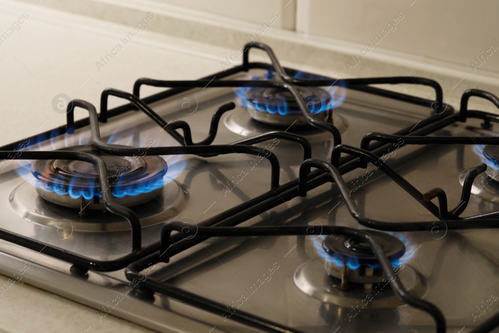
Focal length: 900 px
[request] Give an estimate of the overall length of the blue gas flame ring at x=87, y=183.
[reply] Around 9.7 cm, longest side.
[request] How far is the blue gas flame ring at x=87, y=183 from where the picture was taken?
[reply] Close to 66.9 cm.
